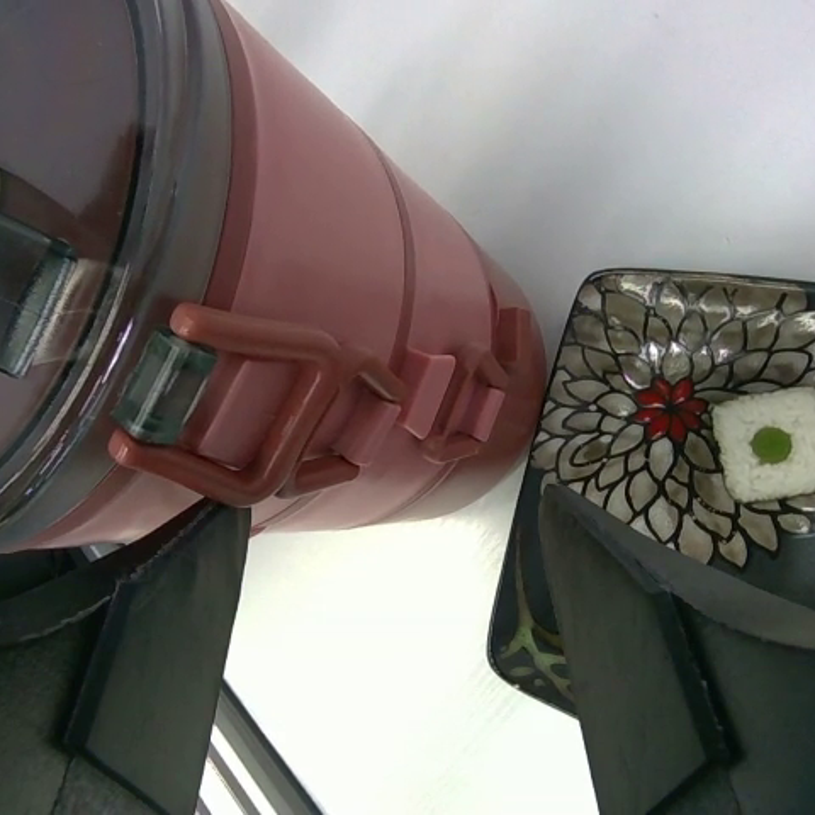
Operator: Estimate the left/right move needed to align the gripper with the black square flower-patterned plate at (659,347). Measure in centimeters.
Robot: 11.6 centimeters right
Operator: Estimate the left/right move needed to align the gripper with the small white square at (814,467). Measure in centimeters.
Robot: 15.5 centimeters right
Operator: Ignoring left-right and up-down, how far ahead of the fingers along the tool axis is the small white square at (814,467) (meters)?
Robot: 0.060 meters
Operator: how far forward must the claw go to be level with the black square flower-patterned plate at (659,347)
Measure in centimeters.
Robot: 12.9 centimeters
